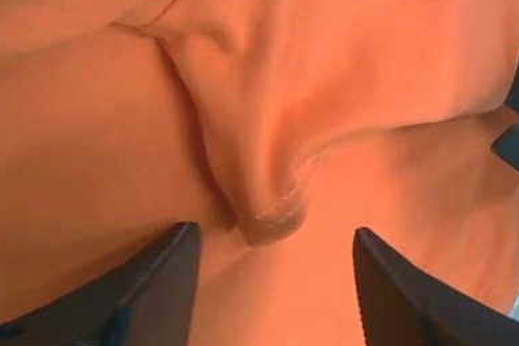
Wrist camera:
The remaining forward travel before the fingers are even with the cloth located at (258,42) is 2.9 cm.
